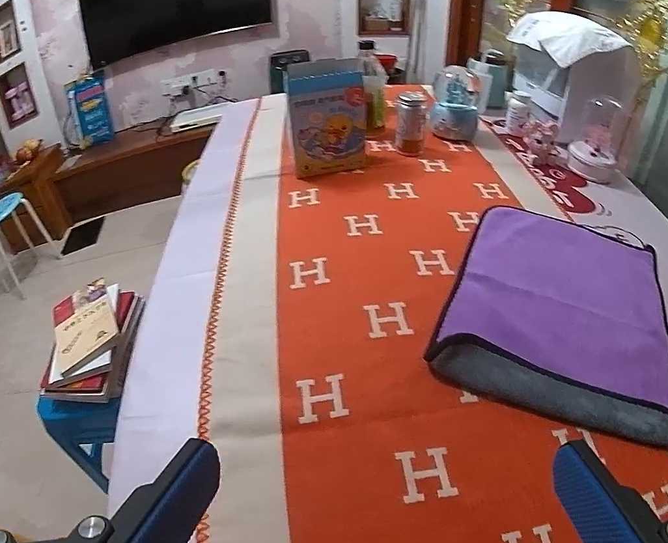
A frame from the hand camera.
Query: Compute the depth of the spot at pixel (505, 30) in camera coordinates. Reply in plain English.
Result: Estimated at 1300 millimeters.
Query: depth of the spot at pixel (320, 2)
Reply in plain English.
Result: Approximately 1883 millimeters.
Query: Find the distance between the spot at pixel (502, 186) and the camera. Reply in plain English.
Result: Maybe 628 millimeters.
Query: Can you tell if the spot at pixel (204, 115) is more than 4000 millimeters away from the camera? (Y/N)
Result: N
